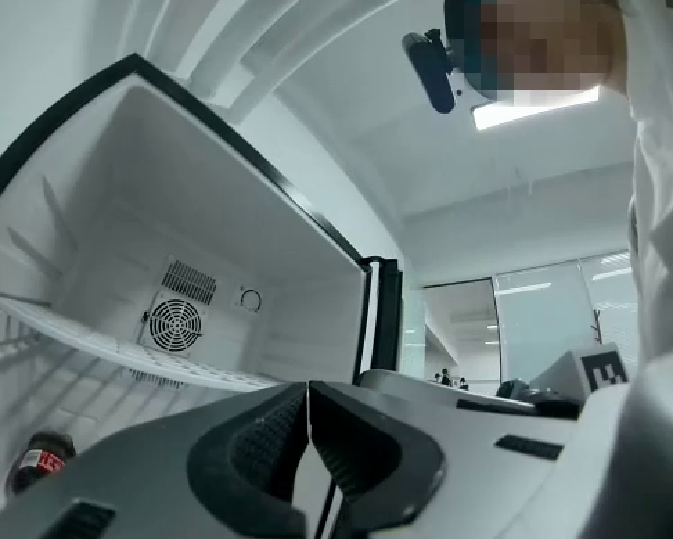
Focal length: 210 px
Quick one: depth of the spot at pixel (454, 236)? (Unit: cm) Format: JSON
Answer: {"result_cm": 267.2}
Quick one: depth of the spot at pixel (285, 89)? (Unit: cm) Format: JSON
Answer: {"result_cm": 124.3}
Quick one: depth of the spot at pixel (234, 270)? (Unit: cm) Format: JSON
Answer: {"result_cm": 36.0}
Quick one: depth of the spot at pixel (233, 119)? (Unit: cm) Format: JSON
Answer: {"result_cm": 79.7}
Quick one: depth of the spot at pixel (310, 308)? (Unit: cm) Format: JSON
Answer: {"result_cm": 35.9}
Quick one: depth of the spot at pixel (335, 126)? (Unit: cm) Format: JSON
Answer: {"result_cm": 179.9}
